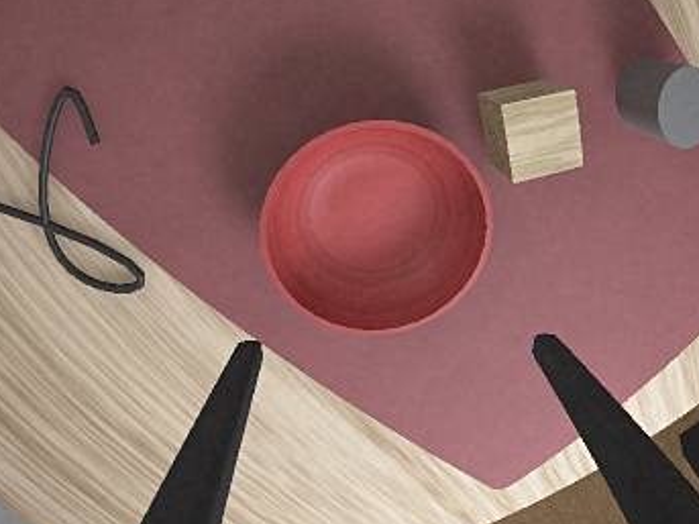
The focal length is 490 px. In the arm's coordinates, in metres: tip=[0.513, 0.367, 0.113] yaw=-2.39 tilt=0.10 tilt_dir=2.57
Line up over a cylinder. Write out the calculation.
Cylinder: at (667, 100)
Where the gripper would land: (362, 162)
Offset right in the image ~ 0.145 m
Offset up in the image ~ 0.044 m
Image right, in the arm's axes = (cos(yaw), sin(yaw)) = (cos(-2.39), sin(-2.39)) = (-0.731, -0.683)
Image up, in the arm's axes = (-sin(yaw), cos(yaw)) = (0.683, -0.731)
Move = offset right * image right + offset up * image up = 0.145 * (-0.731, -0.683) + 0.044 * (0.683, -0.731) = (-0.076, -0.131) m
New position = tip + move = (0.513, 0.367) + (-0.076, -0.131) = (0.437, 0.236) m
Length of the move = sqrt((-0.076)**2 + (-0.131)**2) = 0.151 m
Already lined up (within 0.02 m)? 0.151 >= 0.02, so no
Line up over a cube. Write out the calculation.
Cube: at (530, 129)
Where the gripper would land: (362, 162)
Offset right in the image ~ 0.073 m
Offset up in the image ~ 0.024 m
Image right, in the arm's axes = (cos(yaw), sin(yaw)) = (cos(-2.39), sin(-2.39)) = (-0.731, -0.683)
Image up, in the arm's axes = (-sin(yaw), cos(yaw)) = (0.683, -0.731)
Move = offset right * image right + offset up * image up = 0.073 * (-0.731, -0.683) + 0.024 * (0.683, -0.731) = (-0.037, -0.067) m
New position = tip + move = (0.513, 0.367) + (-0.037, -0.067) = (0.476, 0.300) m
Length of the move = sqrt((-0.037)**2 + (-0.067)**2) = 0.077 m
Already lined up (within 0.02 m)? 0.077 >= 0.02, so no
